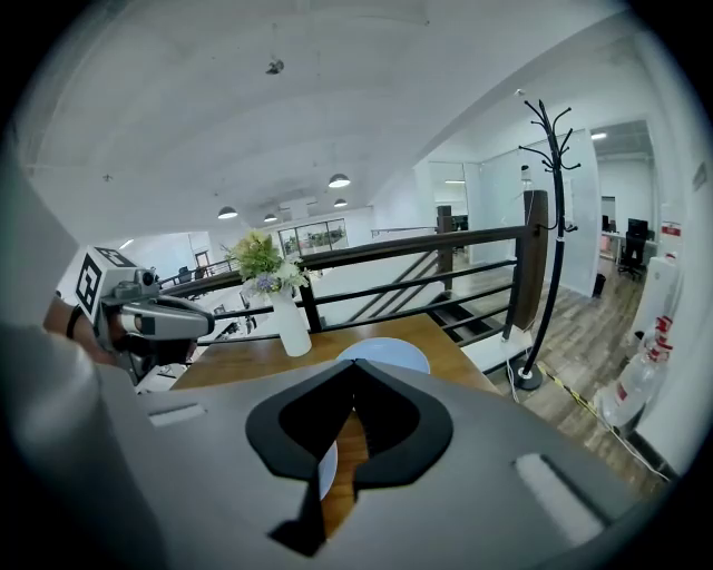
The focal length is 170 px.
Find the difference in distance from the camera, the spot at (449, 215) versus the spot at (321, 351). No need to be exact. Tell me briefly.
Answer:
Roughly 1.6 m.
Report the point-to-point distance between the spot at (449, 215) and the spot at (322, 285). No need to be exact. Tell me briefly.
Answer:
Somewhere around 2.1 m.
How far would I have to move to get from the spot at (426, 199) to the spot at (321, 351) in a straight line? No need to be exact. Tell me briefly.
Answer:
approx 3.4 m
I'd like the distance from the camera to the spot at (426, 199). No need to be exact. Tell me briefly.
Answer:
Estimated at 3.0 m.
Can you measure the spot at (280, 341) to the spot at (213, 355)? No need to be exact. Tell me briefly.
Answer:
The distance is about 0.3 m.
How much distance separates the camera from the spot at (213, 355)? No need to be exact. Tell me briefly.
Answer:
Roughly 0.5 m from the viewpoint.
